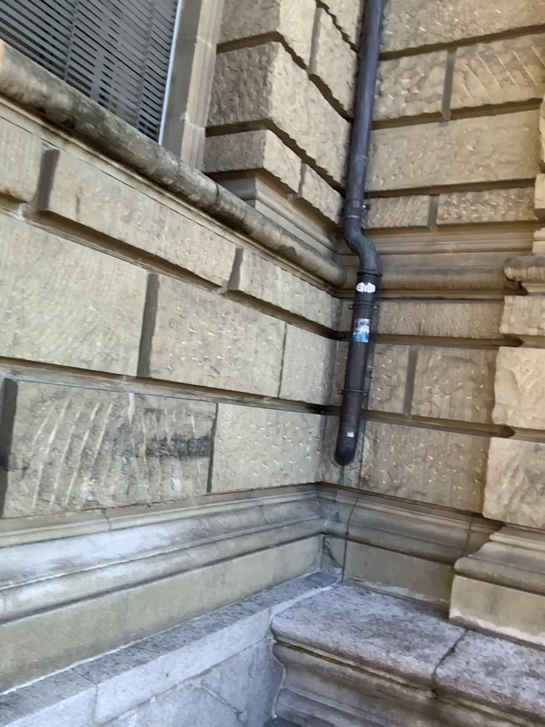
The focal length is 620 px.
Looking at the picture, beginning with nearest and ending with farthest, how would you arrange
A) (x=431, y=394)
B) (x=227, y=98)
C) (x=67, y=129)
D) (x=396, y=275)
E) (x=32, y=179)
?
(x=32, y=179), (x=67, y=129), (x=227, y=98), (x=431, y=394), (x=396, y=275)

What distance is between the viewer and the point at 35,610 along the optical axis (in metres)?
1.99

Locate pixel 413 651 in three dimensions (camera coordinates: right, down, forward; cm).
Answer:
(65, 133, 288)

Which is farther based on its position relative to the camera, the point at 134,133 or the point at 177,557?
the point at 177,557

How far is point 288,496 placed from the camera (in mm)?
3705

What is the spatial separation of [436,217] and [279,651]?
277 cm

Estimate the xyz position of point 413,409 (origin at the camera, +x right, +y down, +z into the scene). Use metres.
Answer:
(0.89, 0.29, 3.88)

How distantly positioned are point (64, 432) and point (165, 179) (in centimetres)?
110

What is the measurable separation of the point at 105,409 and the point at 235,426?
0.95 meters

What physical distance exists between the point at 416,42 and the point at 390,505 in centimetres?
316

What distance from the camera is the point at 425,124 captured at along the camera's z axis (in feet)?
13.6

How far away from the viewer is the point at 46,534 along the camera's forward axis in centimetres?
222

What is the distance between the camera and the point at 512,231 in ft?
12.5

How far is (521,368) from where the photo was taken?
11.3 feet

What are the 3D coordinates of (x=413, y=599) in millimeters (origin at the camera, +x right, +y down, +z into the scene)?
(812, 1354, 3564)

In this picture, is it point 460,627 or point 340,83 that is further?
point 340,83

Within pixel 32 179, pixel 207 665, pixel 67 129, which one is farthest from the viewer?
pixel 207 665

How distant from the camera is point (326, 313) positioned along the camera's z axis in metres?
3.96

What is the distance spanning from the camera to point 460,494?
11.9 ft

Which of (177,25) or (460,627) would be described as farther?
(177,25)

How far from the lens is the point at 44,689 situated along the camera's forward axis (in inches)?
77.1

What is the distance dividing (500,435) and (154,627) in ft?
6.95

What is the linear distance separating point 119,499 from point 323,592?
61.4 inches
